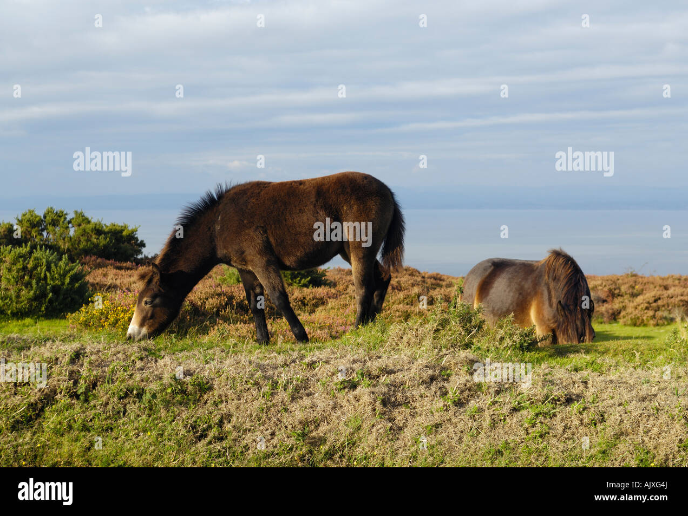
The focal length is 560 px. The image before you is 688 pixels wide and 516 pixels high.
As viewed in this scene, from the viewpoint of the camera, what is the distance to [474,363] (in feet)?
23.6

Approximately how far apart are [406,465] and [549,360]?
11.2ft

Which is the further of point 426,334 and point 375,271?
point 375,271

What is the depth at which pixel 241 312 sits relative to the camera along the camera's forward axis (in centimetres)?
1203

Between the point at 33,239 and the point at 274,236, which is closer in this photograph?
the point at 274,236

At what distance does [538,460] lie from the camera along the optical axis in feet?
18.3

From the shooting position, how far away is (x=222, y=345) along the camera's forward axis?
8.75 m

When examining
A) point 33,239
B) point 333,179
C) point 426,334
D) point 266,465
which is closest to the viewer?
point 266,465

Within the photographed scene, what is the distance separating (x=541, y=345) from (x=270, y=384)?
182 inches

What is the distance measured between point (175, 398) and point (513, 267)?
630 cm

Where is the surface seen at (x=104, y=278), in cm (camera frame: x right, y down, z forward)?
(-626, 54, 1472)

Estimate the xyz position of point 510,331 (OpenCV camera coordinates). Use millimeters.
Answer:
(2455, 1088, 8350)

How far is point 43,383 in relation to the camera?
6.53 metres

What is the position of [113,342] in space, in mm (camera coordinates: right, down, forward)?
(-3288, 1207, 8062)

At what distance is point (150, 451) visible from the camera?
5659 mm

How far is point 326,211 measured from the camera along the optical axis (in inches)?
367

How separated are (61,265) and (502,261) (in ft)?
28.9

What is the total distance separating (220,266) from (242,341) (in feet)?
22.7

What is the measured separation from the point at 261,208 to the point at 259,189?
528mm

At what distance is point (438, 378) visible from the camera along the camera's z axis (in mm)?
6722

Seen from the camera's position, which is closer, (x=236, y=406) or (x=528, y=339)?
(x=236, y=406)

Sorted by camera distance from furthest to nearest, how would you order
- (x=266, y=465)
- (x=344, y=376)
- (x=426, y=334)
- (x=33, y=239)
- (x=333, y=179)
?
(x=33, y=239), (x=333, y=179), (x=426, y=334), (x=344, y=376), (x=266, y=465)
